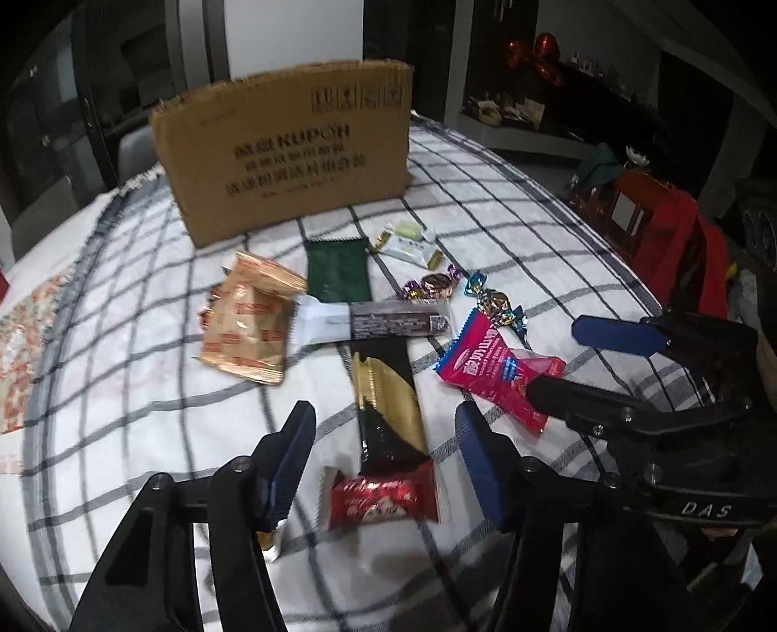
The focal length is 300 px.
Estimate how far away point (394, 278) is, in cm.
23.1
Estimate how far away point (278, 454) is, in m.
0.083
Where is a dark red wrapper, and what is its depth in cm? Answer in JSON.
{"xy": [363, 499], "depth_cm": 12.4}
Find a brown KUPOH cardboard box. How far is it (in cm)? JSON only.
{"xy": [268, 148], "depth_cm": 20.4}
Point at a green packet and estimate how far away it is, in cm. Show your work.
Pixel: (338, 277)
Edge pixels: (307, 272), (367, 269)
Size in the image = √((367 - 307)² + (272 - 269)²) = 60 px
True size ≈ 4.5 cm
Depth = focal length × true size / size in the image = 300 × 4.5 / 60 = 22.5 cm
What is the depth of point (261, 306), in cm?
17.2
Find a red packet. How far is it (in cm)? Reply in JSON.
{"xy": [479, 363], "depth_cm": 16.2}
